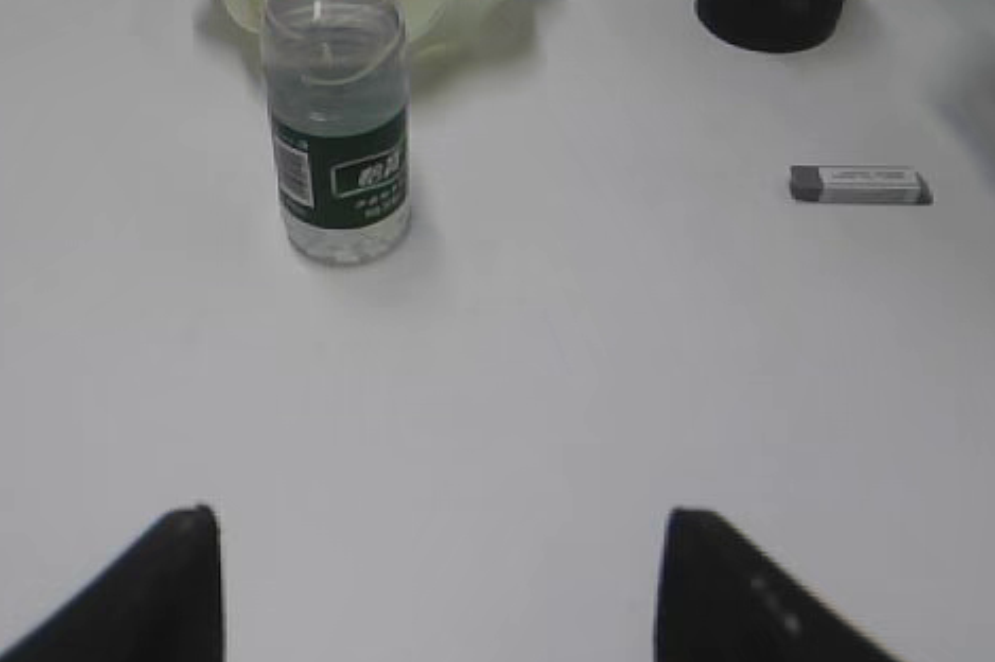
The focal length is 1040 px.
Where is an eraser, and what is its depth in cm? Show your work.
Position in the image: (819, 183)
Endpoints: (790, 185), (926, 185)
Size in pixels = 926 - 790 = 136 px
True size ≈ 6.2 cm
Distance = focal length · true size / size in pixels = 1040 · 6.2 / 136 = 47.4 cm
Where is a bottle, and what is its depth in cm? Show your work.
Position in the image: (334, 35)
Endpoints: (265, 62), (404, 52)
Size in pixels = √((404 - 265)² + (62 - 52)²) = 139 px
True size ≈ 5.5 cm
Distance = focal length · true size / size in pixels = 1040 · 5.5 / 139 = 41.2 cm
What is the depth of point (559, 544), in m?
0.38
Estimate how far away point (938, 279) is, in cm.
46.5
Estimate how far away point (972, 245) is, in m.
0.48
